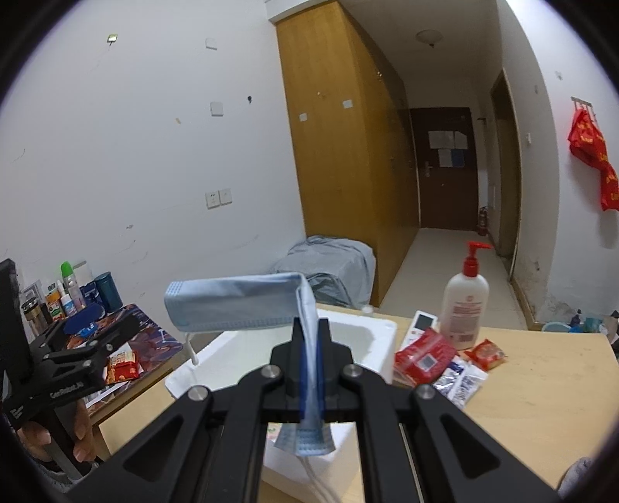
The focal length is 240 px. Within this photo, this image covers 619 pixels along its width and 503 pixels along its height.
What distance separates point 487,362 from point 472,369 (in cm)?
3.5

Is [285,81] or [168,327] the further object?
[285,81]

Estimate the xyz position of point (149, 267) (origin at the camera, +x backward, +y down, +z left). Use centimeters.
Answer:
(-90.3, 2.0, 73.2)

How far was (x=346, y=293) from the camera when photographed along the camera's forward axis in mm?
1388

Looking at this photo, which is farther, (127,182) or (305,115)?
(305,115)

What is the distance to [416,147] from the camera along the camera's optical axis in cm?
327.9

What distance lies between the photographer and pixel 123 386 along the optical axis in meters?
0.340

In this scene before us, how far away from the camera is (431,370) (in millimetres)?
289

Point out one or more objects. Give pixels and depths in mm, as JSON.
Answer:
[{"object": "red-topped pump bottle", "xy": [464, 302], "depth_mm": 324}, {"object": "light blue face mask", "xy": [231, 305], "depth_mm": 120}, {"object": "white foam box", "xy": [371, 348], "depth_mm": 204}, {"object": "remote", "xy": [421, 325], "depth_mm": 426}]

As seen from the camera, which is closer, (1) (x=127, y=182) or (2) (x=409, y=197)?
(1) (x=127, y=182)

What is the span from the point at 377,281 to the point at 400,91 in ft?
9.163

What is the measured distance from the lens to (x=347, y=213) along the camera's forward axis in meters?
1.681

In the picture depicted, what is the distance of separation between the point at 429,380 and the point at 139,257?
1.112 metres

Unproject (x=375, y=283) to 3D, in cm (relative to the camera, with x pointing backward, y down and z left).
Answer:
(-177.9, 15.6, -49.9)

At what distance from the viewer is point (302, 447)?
69 millimetres

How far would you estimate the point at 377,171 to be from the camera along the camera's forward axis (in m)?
1.605

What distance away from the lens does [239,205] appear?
4.383 ft

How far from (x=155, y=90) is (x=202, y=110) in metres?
0.314
